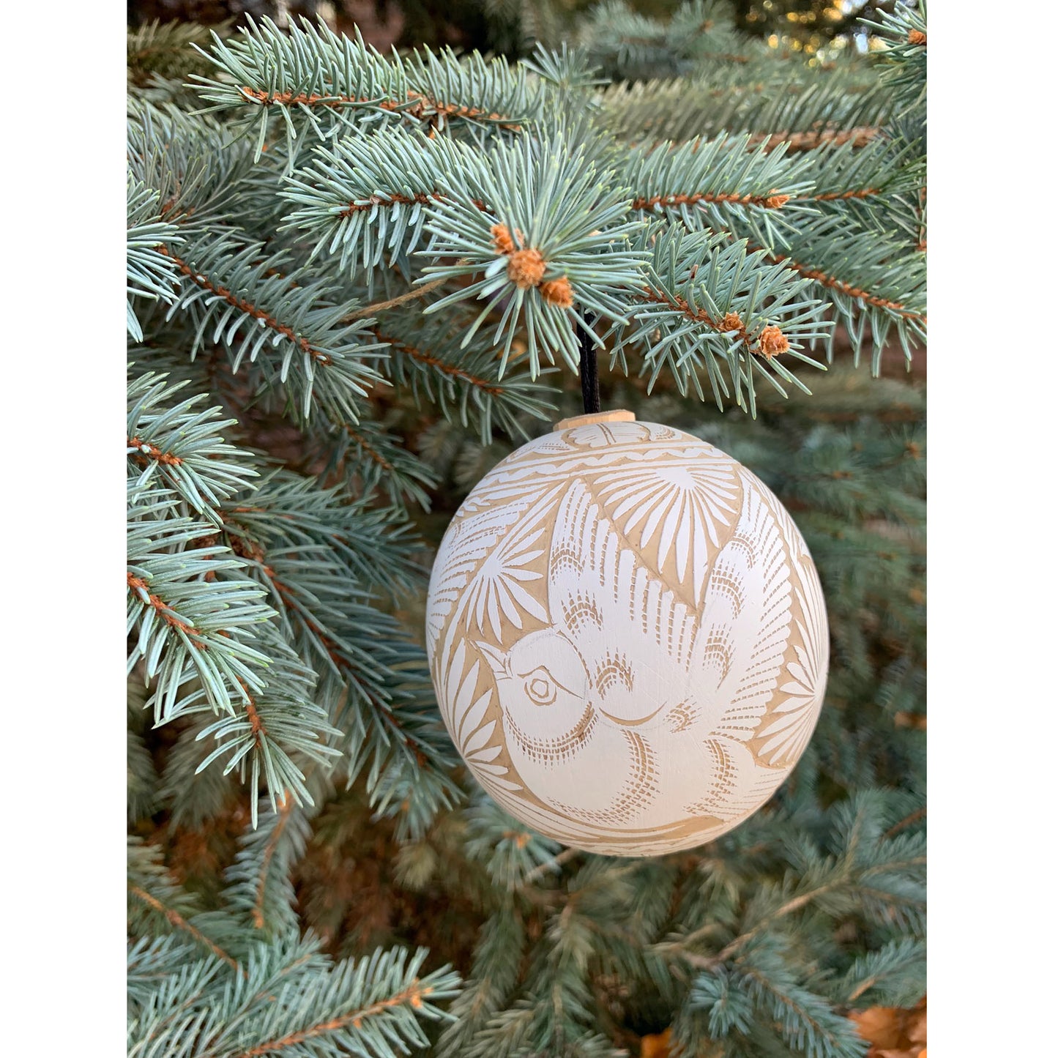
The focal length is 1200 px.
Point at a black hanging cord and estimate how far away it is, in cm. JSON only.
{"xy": [589, 373], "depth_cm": 27.9}
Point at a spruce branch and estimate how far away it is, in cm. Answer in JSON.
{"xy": [276, 323], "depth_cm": 26.0}
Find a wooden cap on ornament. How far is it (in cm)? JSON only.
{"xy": [594, 419], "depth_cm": 27.1}
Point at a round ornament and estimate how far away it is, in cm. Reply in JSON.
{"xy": [627, 637], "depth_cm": 24.0}
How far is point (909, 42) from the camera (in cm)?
26.5
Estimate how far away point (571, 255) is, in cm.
20.7
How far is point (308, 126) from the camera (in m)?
0.263
